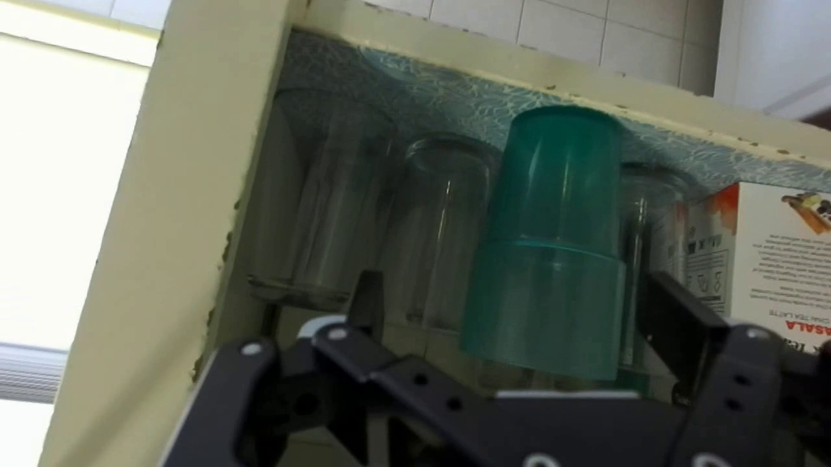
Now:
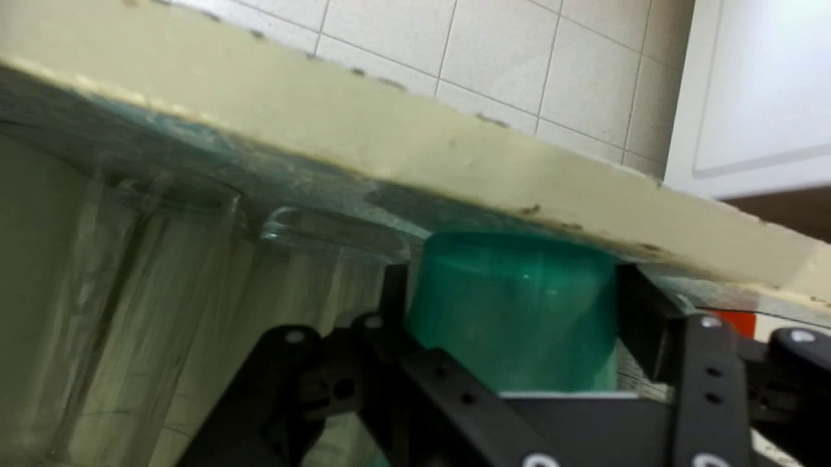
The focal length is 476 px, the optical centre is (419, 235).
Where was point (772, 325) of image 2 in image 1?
[751, 189]
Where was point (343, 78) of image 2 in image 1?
[459, 32]
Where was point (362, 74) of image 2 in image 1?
[467, 30]
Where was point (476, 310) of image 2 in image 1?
[529, 149]
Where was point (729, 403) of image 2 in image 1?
on the gripper
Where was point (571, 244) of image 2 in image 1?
[577, 109]
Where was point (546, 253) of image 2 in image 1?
[564, 115]
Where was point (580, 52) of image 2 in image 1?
[627, 45]
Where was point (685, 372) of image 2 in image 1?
on the gripper
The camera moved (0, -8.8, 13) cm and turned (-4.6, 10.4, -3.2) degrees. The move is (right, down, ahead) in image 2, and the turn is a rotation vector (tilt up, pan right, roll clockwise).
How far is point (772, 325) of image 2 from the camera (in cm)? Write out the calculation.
Match in image 1: (751, 189)
Lens distortion: small
With the camera's turn undone = (751, 189) rotated by (4.6, -10.4, 3.2) degrees = (641, 171)
Disparity in y = 171 - 325 = -154 px
Pixels from centre = 171 - 235 = -64 px
Depth = (focal length · move down - pixels from centre · move ahead) / disparity = (476 · (-8.8) - (-64) · 13) / (-154) = (-4188.8 - (-832)) / (-154) = -3356.8 / (-154) = 21.8 cm
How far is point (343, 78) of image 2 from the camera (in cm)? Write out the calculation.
Match in image 1: (459, 32)
Lens distortion: small
With the camera's turn undone = (459, 32) rotated by (4.6, -10.4, 3.2) degrees = (385, -14)
Disparity in y = -14 - 78 = -92 px
Pixels from centre = -14 - 235 = -249 px
Depth = (focal length · move down - pixels from centre · move ahead) / disparity = (476 · (-8.8) - (-249) · 13) / (-92) = (-4188.8 - (-3237)) / (-92) = -951.8 / (-92) = 10.3 cm
